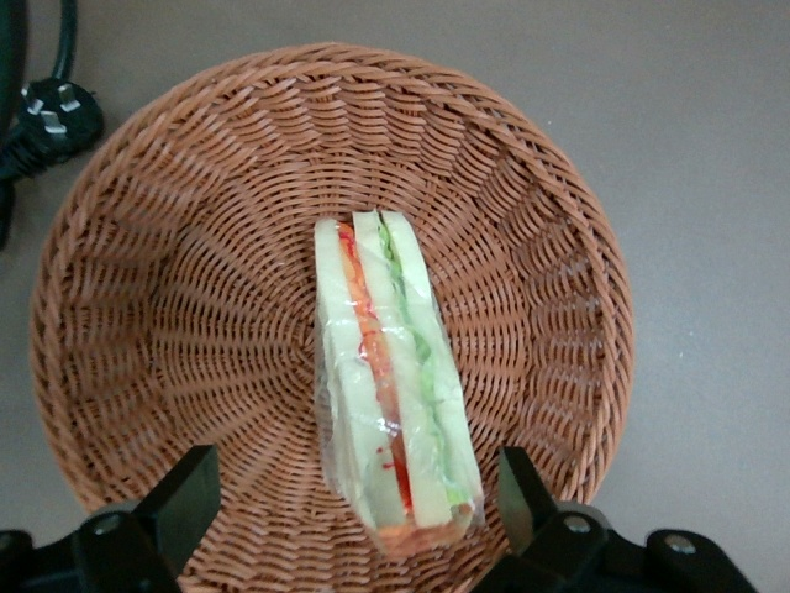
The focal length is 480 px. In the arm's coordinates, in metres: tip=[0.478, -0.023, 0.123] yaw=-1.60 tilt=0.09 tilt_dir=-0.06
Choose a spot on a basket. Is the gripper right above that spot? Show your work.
Basket: at (173, 285)
Going straight down, the gripper lands at: (364, 448)
Offset right in the picture ≈ -0.114 m
Offset up in the picture ≈ 0.056 m
Picture right, in the arm's axes = (cos(yaw), sin(yaw)) = (cos(-1.60), sin(-1.60)) = (-0.029, -1.000)
Picture up, in the arm's axes = (-sin(yaw), cos(yaw)) = (1.000, -0.029)
Move = offset right · picture right + offset up · picture up = -0.114 · (-0.029, -1.000) + 0.056 · (1.000, -0.029) = (0.059, 0.112) m
New position = tip + move = (0.478, -0.023) + (0.059, 0.112) = (0.537, 0.089) m
Distance to move = √(0.059² + 0.112²) = 0.127 m
Lined up (within 0.02 m)? 0.127 ≥ 0.02, so no
